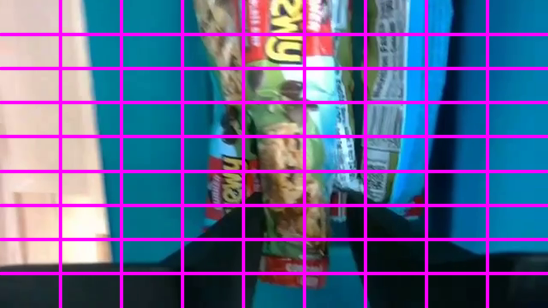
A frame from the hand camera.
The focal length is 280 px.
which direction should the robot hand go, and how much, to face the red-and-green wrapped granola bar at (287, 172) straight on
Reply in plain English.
Jog 0.8 cm left and 1.5 cm up.
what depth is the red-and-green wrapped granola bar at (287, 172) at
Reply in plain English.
About 9.8 cm from the camera.
